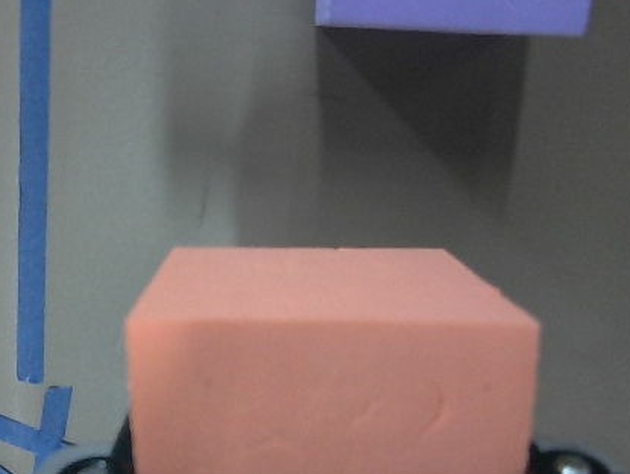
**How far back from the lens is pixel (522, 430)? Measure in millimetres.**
Close to 109 millimetres.

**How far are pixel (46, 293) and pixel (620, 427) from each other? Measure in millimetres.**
About 212 millimetres.

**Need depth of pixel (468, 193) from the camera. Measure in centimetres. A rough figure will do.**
It's 24 centimetres away.

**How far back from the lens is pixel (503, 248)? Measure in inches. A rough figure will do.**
About 10 inches from the camera.

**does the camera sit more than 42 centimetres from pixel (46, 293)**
no

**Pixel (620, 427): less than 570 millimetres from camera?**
yes

